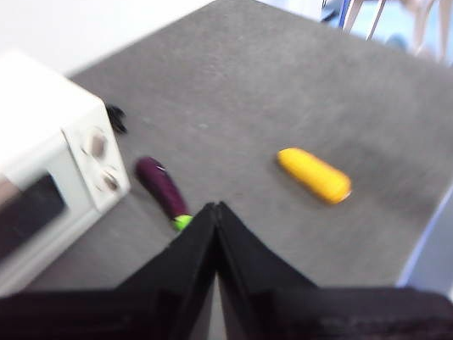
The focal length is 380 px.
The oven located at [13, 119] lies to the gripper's left.
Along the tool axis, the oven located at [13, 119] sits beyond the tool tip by 13.2 inches.
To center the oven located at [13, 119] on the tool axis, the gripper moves 9.5 inches left and 2.8 inches down.
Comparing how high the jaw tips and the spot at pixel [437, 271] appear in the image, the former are higher.
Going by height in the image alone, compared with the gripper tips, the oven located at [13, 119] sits higher.
